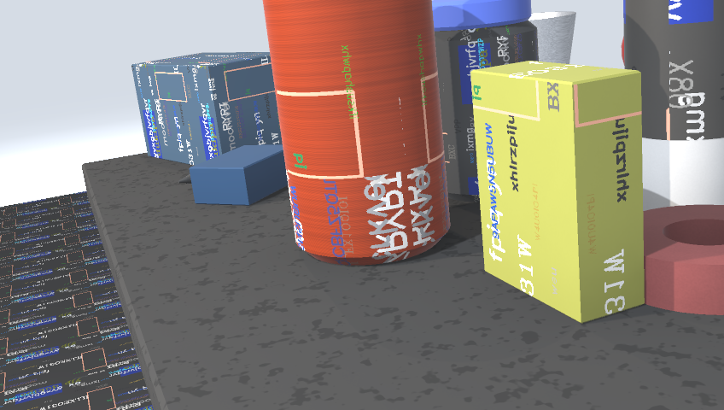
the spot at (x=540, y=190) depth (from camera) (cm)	30.0
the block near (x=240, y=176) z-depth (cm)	49.7
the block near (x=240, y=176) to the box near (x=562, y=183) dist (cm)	25.6
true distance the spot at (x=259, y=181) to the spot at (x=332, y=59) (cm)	17.8
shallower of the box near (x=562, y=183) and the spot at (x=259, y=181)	box near (x=562, y=183)
